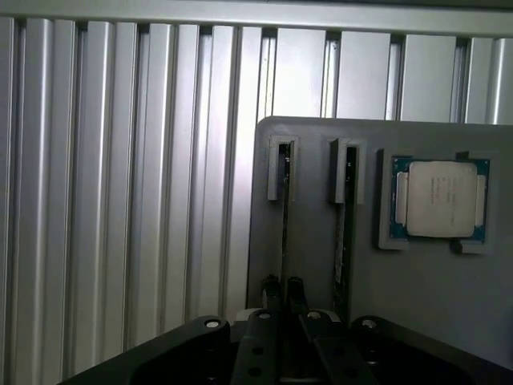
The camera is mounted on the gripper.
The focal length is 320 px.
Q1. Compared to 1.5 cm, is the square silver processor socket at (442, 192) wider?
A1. yes

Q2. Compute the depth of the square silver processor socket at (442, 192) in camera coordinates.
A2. 16.6 cm

